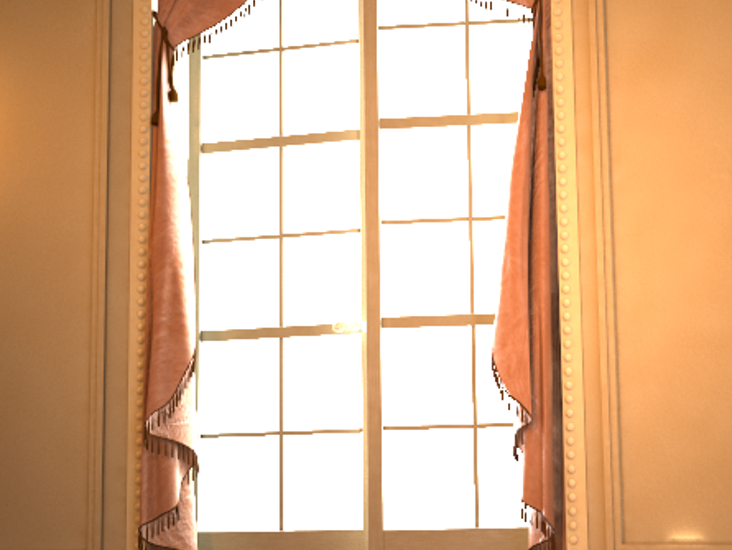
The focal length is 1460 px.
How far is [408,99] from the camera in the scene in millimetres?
4559

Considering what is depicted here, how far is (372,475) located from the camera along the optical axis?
173 inches

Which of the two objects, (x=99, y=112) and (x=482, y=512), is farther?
(x=99, y=112)

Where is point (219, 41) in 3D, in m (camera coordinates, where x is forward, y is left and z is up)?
(4.93, 0.48, 0.78)

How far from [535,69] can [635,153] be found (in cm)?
44

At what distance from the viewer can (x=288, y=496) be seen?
4637 mm

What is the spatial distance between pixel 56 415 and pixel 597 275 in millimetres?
1730

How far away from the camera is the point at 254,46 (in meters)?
4.88

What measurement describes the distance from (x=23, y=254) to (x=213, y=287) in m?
0.59

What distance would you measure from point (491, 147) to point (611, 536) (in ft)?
4.16

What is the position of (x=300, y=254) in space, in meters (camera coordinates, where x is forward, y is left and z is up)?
(4.73, 0.21, 0.07)

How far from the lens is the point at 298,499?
15.2ft

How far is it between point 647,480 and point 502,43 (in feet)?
4.78

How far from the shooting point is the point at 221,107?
16.1 ft

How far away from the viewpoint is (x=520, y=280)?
4.09 m

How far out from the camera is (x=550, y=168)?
13.9ft

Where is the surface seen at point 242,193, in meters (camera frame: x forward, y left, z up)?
(4.83, 0.40, 0.27)

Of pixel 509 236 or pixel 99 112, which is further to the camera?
pixel 99 112

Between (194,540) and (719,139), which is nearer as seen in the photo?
(719,139)

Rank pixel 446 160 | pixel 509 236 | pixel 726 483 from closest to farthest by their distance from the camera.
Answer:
pixel 726 483 → pixel 509 236 → pixel 446 160

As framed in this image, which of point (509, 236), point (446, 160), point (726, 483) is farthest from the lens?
point (446, 160)

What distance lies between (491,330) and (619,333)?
1.71 ft

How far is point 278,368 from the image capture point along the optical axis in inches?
185
